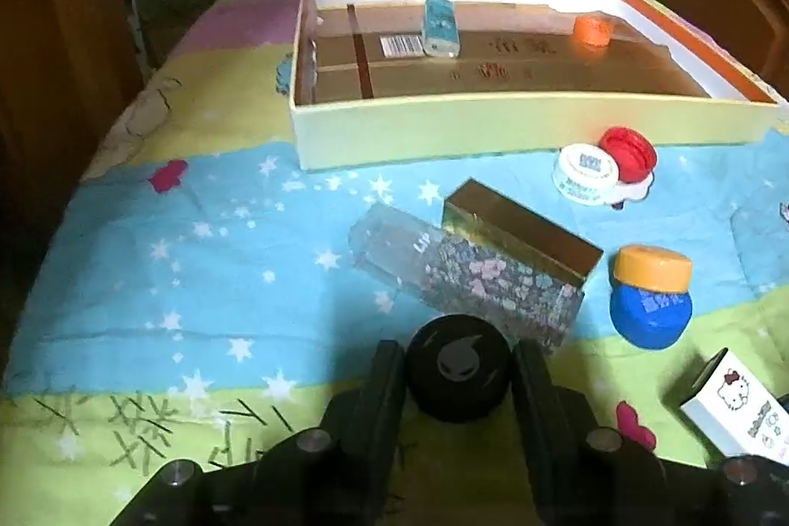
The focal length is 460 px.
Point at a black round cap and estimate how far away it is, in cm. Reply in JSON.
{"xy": [459, 360], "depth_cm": 12.0}
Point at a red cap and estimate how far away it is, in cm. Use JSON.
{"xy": [624, 146], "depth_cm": 21.9}
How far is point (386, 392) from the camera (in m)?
0.096
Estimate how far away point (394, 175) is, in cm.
20.0
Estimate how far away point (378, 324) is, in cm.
14.8
